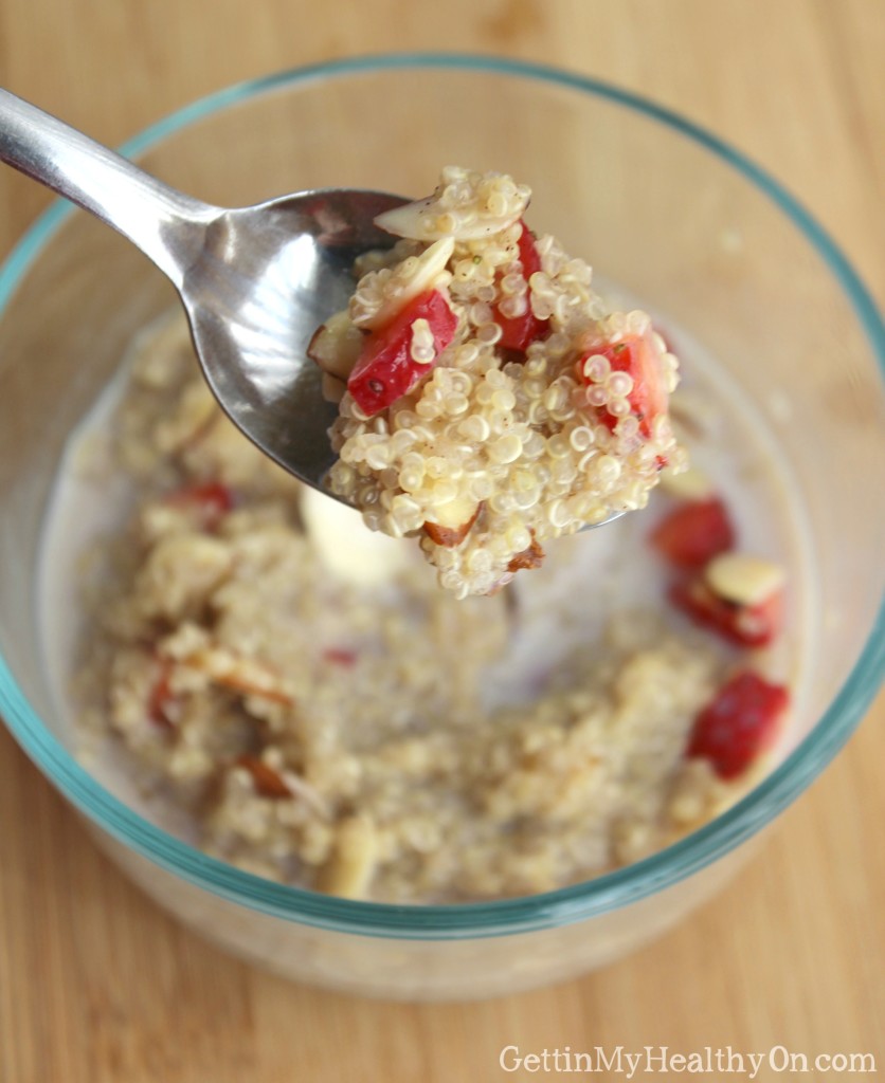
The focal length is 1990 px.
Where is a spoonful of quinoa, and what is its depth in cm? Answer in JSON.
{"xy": [490, 388], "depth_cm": 23.1}
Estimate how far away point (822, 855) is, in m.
0.298
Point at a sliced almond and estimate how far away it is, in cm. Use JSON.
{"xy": [441, 222], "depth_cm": 23.4}
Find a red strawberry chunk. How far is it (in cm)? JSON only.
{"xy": [528, 319], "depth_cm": 23.8}
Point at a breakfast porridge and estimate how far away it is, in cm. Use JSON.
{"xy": [402, 671], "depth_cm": 29.9}
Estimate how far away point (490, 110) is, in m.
0.322
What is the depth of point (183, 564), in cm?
29.4
